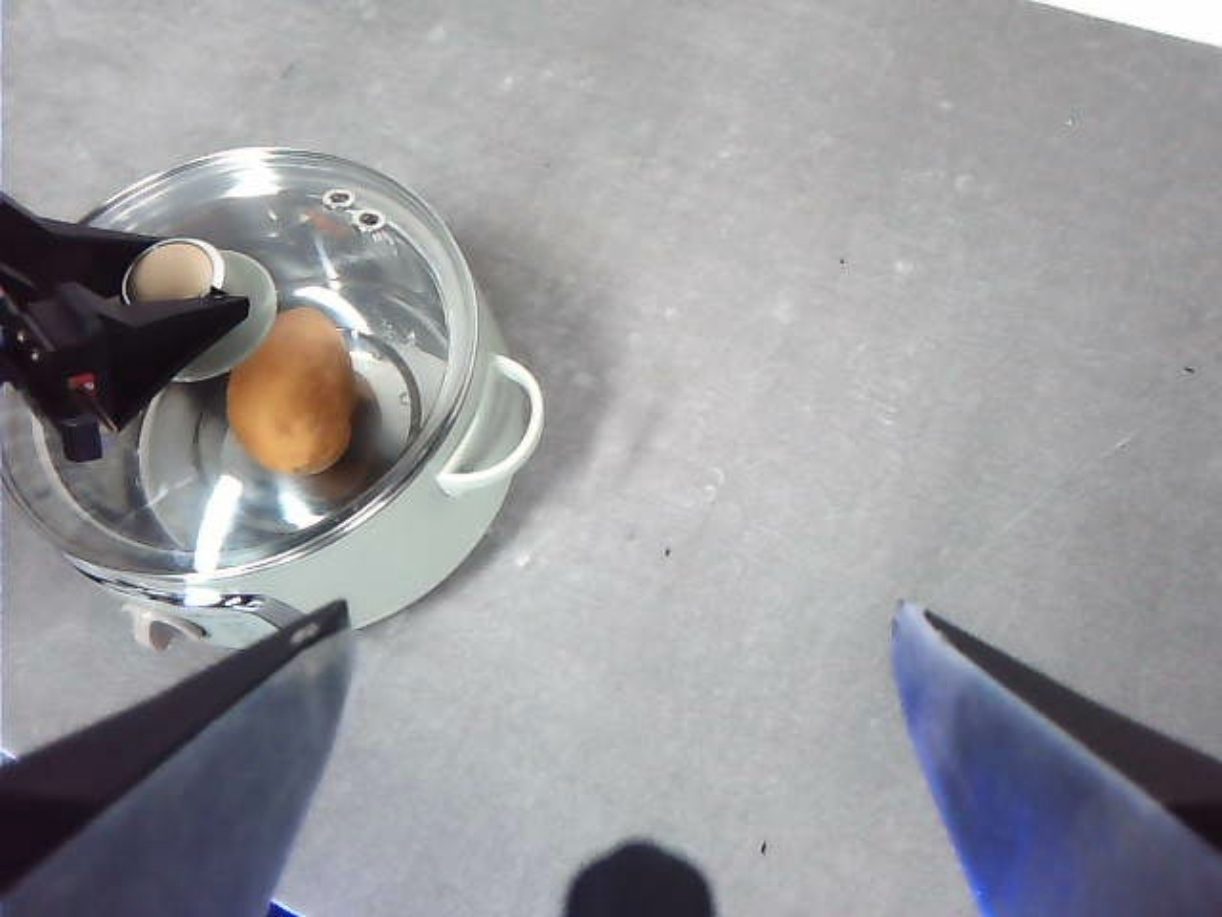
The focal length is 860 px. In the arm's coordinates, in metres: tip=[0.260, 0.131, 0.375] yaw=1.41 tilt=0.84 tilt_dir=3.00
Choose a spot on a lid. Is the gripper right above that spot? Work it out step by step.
Lid: pixel (176, 501)
Spot straight below the gripper: (631, 816)
Error right in the picture ≈ -0.256 m
Error up in the picture ≈ 0.157 m
Picture right, in the arm's axes = (cos(yaw), sin(yaw)) = (cos(1.41), sin(1.41)) = (0.160, 0.987)
Picture up, in the arm's axes = (-sin(yaw), cos(yaw)) = (-0.987, 0.160)
Move = error right × picture right + error up × picture up = -0.256 × (0.160, 0.987) + 0.157 × (-0.987, 0.160) = (-0.196, -0.228) m
Target = tip + move = (0.260, 0.131) + (-0.196, -0.228) = (0.064, -0.097) m
Length of the move = √((-0.196)² + (-0.228)²) = 0.301 m
Lined up (within 0.02 m)? 0.301 ≥ 0.02, so no
